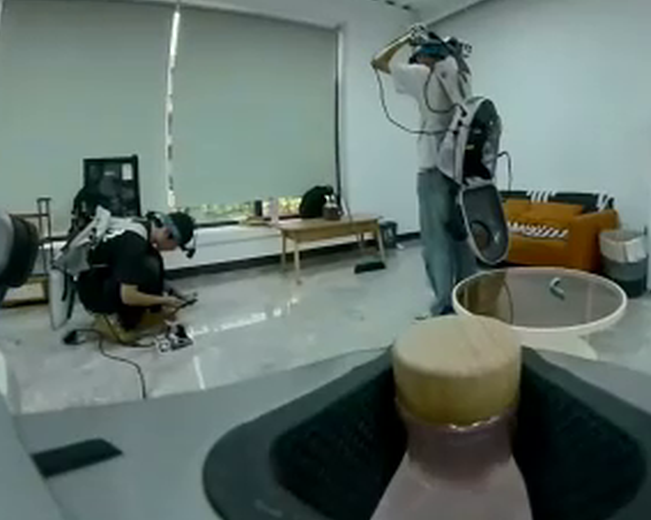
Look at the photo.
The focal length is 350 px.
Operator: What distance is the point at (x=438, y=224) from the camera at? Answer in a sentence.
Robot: Measured from the camera, the point at (x=438, y=224) is 176.3 centimetres away.
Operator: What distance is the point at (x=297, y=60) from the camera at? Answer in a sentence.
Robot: Measured from the camera, the point at (x=297, y=60) is 355.2 centimetres away.
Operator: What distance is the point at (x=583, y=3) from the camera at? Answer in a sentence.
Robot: Measured from the camera, the point at (x=583, y=3) is 179.5 centimetres away.
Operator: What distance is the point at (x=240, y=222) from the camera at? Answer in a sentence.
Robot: Measured from the camera, the point at (x=240, y=222) is 380.8 centimetres away.
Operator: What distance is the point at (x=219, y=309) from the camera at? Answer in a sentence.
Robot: Measured from the camera, the point at (x=219, y=309) is 264.0 centimetres away.
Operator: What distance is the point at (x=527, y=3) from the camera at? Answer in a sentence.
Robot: Measured from the camera, the point at (x=527, y=3) is 229.1 centimetres away.
